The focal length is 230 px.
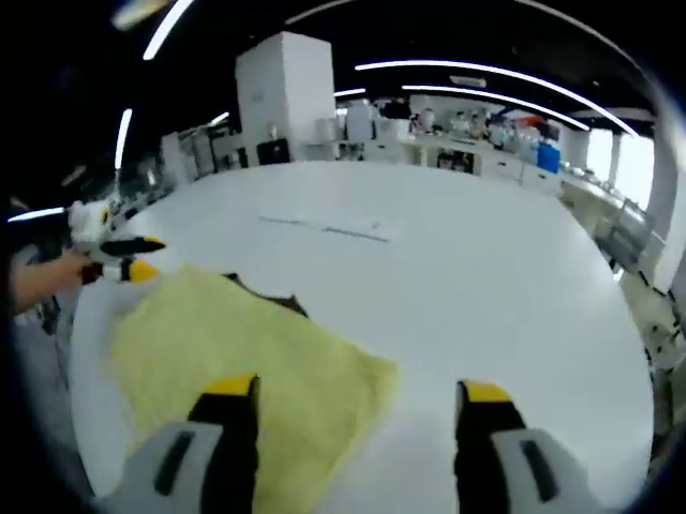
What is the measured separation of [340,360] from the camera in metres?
0.168

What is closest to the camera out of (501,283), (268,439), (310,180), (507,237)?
(268,439)

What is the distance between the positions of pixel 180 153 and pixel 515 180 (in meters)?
6.481

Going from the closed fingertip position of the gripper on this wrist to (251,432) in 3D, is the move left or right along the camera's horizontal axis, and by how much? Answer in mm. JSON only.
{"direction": "left", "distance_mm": 53}

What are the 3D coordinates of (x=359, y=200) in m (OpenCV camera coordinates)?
(0.014, -0.160, 0.470)

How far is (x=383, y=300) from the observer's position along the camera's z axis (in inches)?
8.95

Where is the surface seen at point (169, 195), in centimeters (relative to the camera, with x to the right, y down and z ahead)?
(-131.1, -56.8, 113.6)

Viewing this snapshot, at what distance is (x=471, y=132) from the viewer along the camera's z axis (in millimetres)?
4197

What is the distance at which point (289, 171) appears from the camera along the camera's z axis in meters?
0.848

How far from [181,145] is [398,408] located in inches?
254.09

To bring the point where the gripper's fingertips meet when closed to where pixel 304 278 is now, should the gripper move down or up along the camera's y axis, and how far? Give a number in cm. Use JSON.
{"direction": "up", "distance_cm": 5.0}

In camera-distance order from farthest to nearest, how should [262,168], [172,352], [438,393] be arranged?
[262,168] > [172,352] > [438,393]

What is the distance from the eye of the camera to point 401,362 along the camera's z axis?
6.66 inches

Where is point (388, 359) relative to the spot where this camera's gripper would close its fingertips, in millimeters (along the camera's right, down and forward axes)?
(17, 13, 44)

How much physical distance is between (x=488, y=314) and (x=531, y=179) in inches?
83.40

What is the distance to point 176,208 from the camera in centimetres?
71.1

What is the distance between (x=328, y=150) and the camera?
9.101 feet

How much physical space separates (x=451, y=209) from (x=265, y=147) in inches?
101.81

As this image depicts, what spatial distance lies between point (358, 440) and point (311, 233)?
30.5cm

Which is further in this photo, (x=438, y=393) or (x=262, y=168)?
(x=262, y=168)

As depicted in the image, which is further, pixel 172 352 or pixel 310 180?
pixel 310 180

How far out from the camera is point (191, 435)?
0.048m

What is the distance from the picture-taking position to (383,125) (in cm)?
188.3

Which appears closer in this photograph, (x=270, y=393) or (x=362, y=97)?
(x=270, y=393)

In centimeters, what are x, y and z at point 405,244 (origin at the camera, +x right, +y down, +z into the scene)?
(7.4, -4.2, 31.0)

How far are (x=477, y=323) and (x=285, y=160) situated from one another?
2767 millimetres

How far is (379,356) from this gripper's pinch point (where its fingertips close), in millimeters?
50
